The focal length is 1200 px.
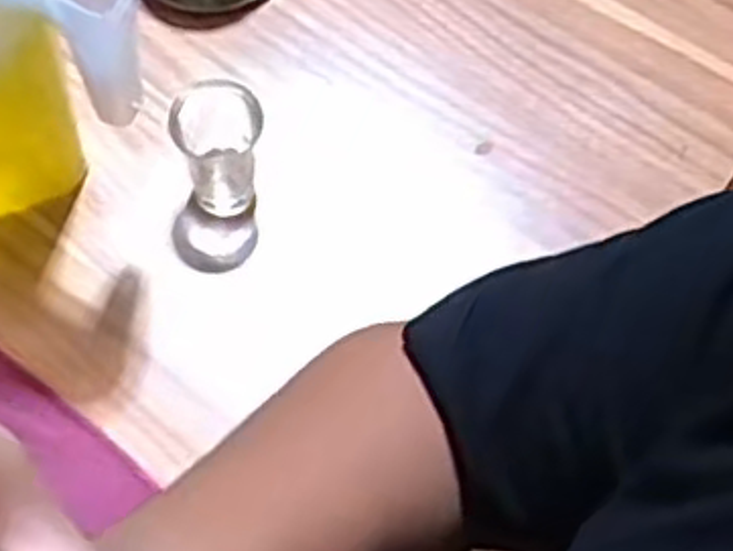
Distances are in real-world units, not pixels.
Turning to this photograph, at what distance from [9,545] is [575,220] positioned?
0.428 metres

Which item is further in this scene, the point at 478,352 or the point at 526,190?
the point at 526,190

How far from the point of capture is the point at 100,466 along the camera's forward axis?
1.820 feet

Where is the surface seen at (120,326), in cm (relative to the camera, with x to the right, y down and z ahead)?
(-12.1, 2.5, 58.6)

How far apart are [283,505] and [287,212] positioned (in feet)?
0.813

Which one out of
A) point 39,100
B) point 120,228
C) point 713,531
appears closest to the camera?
point 713,531

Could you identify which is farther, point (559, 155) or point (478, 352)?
point (559, 155)

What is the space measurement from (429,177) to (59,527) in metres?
0.402

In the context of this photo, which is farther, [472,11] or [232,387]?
[472,11]

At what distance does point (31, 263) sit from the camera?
598mm

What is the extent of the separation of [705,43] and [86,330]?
0.355 m

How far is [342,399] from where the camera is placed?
43.7cm

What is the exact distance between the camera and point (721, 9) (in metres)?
0.655

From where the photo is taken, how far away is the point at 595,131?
629 millimetres

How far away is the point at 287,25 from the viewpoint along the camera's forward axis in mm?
648

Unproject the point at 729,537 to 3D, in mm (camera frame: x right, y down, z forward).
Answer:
(84, 61, 295)

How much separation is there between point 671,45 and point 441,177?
0.144m

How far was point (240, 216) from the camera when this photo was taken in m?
0.606

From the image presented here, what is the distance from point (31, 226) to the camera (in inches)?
23.85

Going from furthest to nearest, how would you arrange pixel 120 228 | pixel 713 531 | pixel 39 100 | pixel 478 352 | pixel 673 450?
pixel 120 228
pixel 39 100
pixel 478 352
pixel 673 450
pixel 713 531

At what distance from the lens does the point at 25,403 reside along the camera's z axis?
562 mm

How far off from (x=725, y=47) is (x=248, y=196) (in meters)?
0.263

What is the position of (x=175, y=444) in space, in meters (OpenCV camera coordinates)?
(-0.089, 0.078, 0.560)
